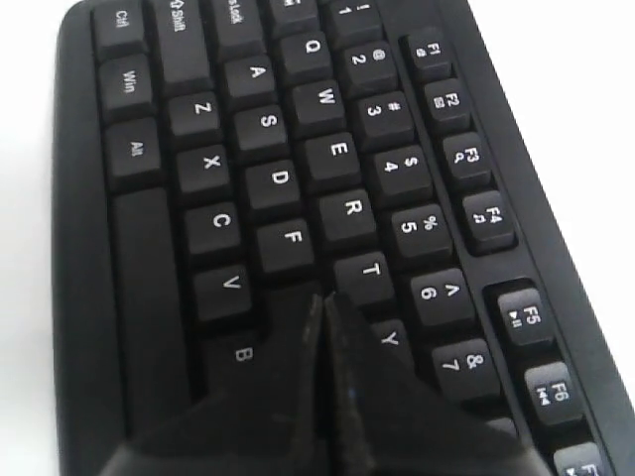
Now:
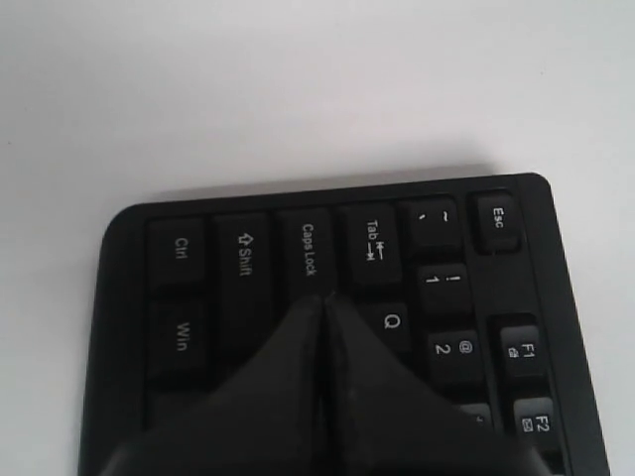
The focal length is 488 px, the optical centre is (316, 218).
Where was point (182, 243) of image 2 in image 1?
[122, 15]
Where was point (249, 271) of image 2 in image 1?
[183, 27]
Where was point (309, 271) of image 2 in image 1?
[234, 19]
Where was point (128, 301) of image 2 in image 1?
[81, 69]
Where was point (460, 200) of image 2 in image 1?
out of view
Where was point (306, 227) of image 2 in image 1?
out of view
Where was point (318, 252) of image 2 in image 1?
[243, 5]
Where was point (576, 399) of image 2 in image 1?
[481, 83]
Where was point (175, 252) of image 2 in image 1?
[116, 22]
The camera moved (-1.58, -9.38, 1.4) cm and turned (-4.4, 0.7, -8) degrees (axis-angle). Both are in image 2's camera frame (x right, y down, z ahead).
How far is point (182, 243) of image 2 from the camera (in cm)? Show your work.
In image 1: (122, 15)
Lens distortion: small
Without the rotation = (122, 15) rotated by (4.4, -0.7, 8) degrees = (142, -58)
Shift in y = -58 − 243 = -301 px
Pixels from centre = -58 − 218 = -276 px
Depth = (focal length × move down − pixels from centre × move ahead) ÷ shift = (488 × (-9.38) − (-276) × 1.4) ÷ (-301) = (-4577.44 − (-386.4)) ÷ (-301) = -4191.04 ÷ (-301) = 13.9 cm
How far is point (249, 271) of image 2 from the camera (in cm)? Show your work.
In image 1: (183, 27)
Lens distortion: small
Without the rotation = (183, 27) rotated by (4.4, -0.7, 8) degrees = (203, -36)
Shift in y = -36 − 271 = -307 px
Pixels from centre = -36 − 218 = -254 px
Depth = (focal length × move down − pixels from centre × move ahead) ÷ shift = (488 × (-9.38) − (-254) × 1.4) ÷ (-307) = (-4577.44 − (-355.6)) ÷ (-307) = -4221.84 ÷ (-307) = 13.8 cm
